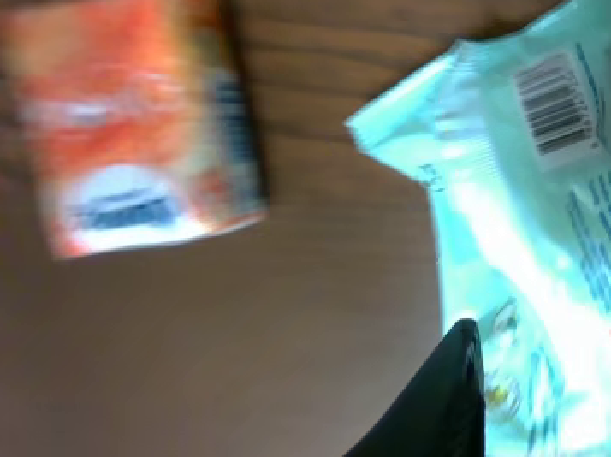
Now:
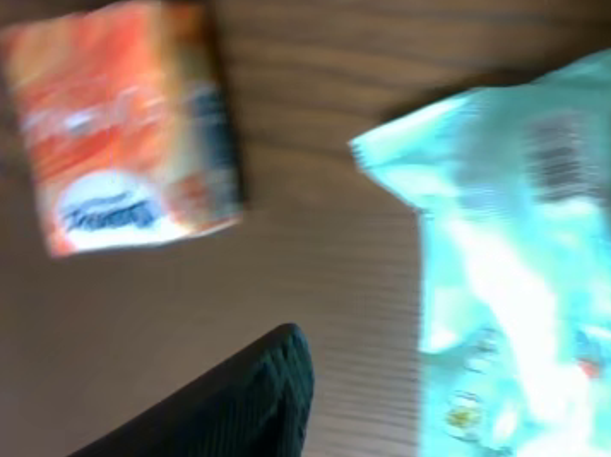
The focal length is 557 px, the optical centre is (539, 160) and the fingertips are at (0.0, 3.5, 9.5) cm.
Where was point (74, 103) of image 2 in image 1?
[84, 92]
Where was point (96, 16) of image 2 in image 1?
out of view
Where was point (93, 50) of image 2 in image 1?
[103, 33]
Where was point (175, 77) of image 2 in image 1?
[191, 63]
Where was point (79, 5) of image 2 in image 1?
out of view
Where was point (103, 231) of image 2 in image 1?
[116, 231]
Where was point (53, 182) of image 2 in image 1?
[61, 178]
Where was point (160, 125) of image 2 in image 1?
[177, 116]
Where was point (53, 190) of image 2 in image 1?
[61, 187]
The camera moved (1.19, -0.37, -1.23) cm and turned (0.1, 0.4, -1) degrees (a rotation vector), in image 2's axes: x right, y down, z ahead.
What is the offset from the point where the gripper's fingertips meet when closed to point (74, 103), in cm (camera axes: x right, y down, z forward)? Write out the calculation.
Same point in image 1: (84, 92)
Lens distortion: small
Without the rotation = (84, 92) rotated by (-0.1, -0.4, 1) degrees = (79, 85)
Disparity in y = 85 − 103 = -18 px
Pixels from centre = 85 − 160 = -75 px
Depth = (focal length × move down − pixels from centre × move ahead) / disparity = (557 × (-0.37) − (-75) × (-1.23)) / (-18) = (-206.09 − 92.25) / (-18) = -298.34 / (-18) = 16.6 cm
Right of the camera = (x − centre x) × depth / focal length = (74 − 539) × 16.6 / 557 = -13.9 cm
Down from the camera = (y − centre y) × depth / focal length = (103 − 160) × 16.6 / 557 = -1.7 cm
From the fingertips = (right, down, depth) − fingertips = (-13.9, -1.7, 16.6) − (0.0, 3.5, 9.5) = (-13.9, -5.2, 7.1) cm
Is that point where the fingertips would close? no
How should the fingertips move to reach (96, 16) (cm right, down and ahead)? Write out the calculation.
Same point in image 1: out of view, so can't triangulate
Depth ≈ 16.4 cm
Right of the camera ≈ -13.2 cm
Down from the camera ≈ -4.3 cm
From the fingertips = (right, down, depth) − fingertips = (-13.2, -4.3, 16.4) − (0.0, 3.5, 9.5) = (-13.2, -7.8, 6.9) cm
Is that point where the fingertips would close? no
